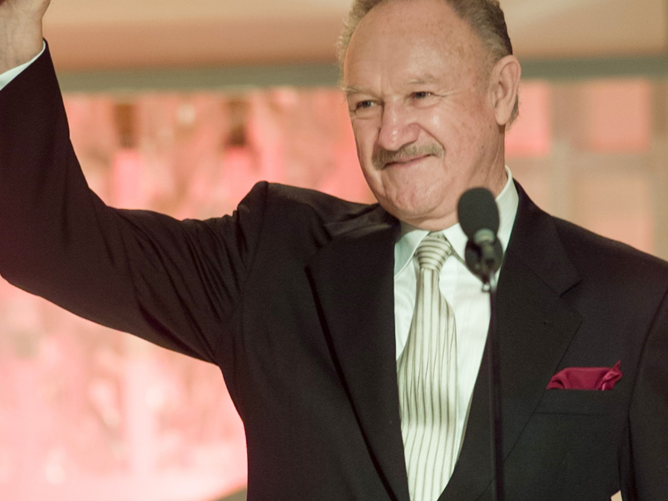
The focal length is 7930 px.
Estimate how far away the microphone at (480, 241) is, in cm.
886.4
